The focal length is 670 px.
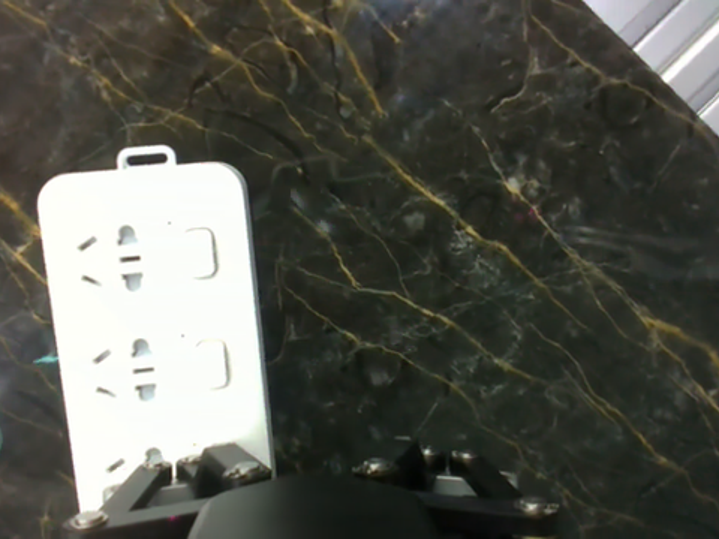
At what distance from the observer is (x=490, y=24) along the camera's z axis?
10.79 inches

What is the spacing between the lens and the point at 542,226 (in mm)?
287

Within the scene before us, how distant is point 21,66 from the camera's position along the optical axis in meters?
0.256

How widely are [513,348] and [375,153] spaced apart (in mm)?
101

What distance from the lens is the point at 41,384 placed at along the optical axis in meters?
0.272

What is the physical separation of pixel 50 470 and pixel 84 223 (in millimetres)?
112

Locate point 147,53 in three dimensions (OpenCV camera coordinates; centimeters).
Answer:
(-8.3, -8.5, 26.1)

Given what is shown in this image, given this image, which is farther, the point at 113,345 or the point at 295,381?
the point at 295,381

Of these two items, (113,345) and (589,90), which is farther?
(589,90)

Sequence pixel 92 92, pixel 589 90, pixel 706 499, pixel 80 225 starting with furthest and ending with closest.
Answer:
pixel 706 499 > pixel 589 90 > pixel 92 92 > pixel 80 225

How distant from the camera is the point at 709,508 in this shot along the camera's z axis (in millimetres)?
311

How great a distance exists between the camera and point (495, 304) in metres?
0.289

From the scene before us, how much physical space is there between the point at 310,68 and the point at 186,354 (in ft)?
0.400

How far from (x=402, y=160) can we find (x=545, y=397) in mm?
119

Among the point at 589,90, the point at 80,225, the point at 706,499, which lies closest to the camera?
the point at 80,225

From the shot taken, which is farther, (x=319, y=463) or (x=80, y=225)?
(x=319, y=463)

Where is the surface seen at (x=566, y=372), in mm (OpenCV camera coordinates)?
(89, 44, 296)

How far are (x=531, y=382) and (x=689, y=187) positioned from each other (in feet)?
0.344

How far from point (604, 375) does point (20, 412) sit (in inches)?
9.67

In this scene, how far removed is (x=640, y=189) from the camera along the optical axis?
289 mm

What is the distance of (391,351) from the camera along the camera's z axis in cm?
28.7

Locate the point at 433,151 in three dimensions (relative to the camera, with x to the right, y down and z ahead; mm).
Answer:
(30, -48, 278)

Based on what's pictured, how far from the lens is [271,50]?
0.873 ft
